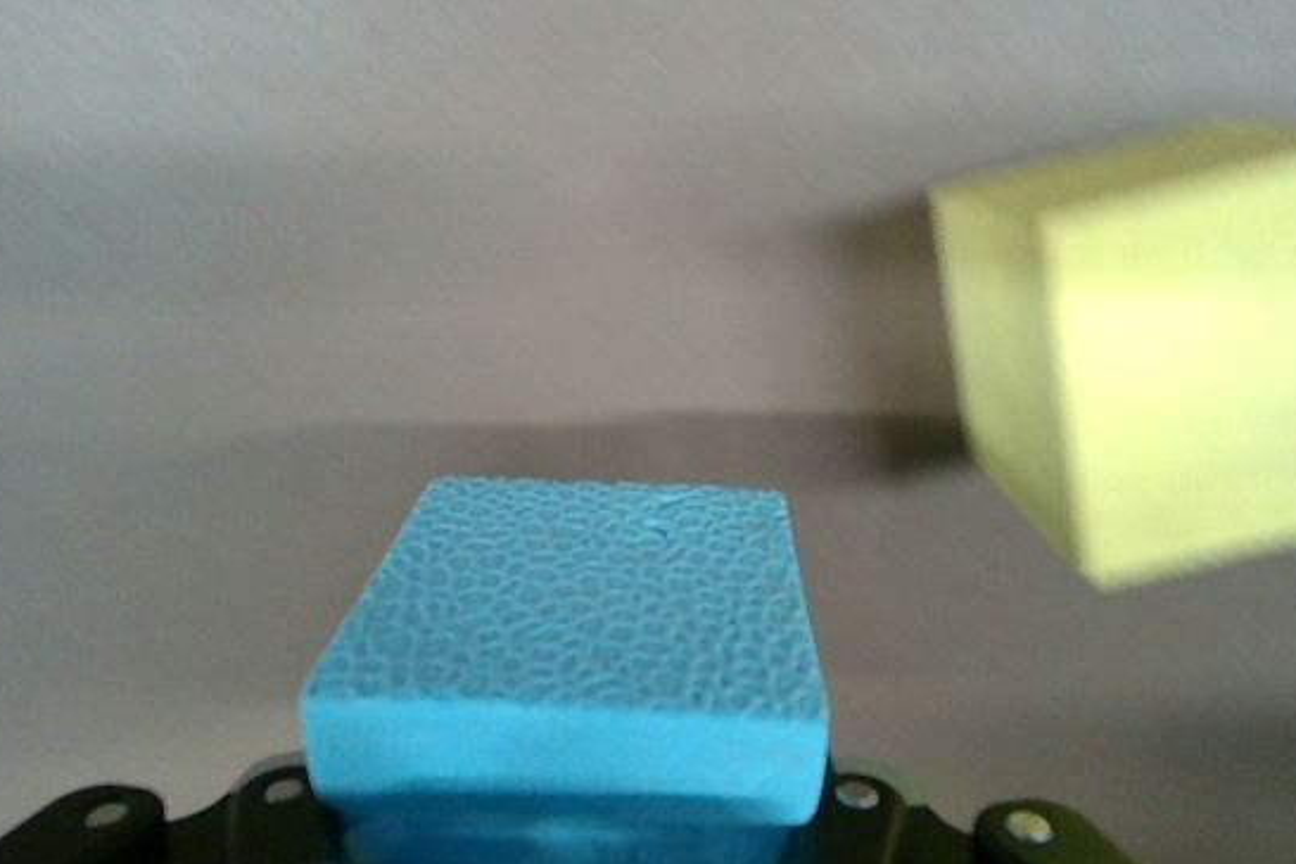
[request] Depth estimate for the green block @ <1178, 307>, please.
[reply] The camera is 0.137 meters from the green block @ <1178, 307>.
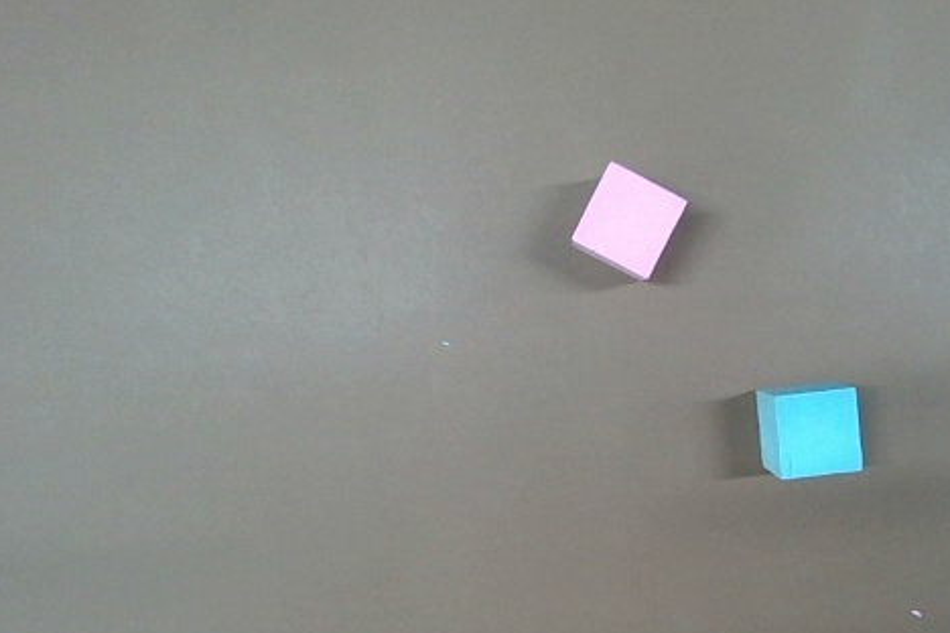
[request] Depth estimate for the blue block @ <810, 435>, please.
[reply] The camera is 0.559 meters from the blue block @ <810, 435>.
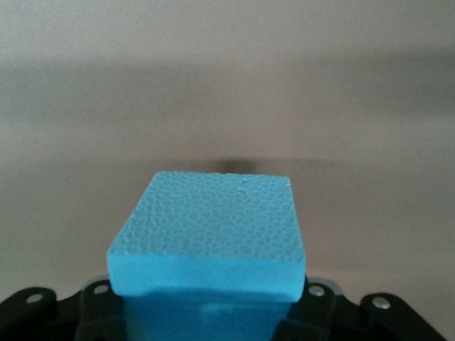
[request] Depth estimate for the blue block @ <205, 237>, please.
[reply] The camera is 0.112 meters from the blue block @ <205, 237>.
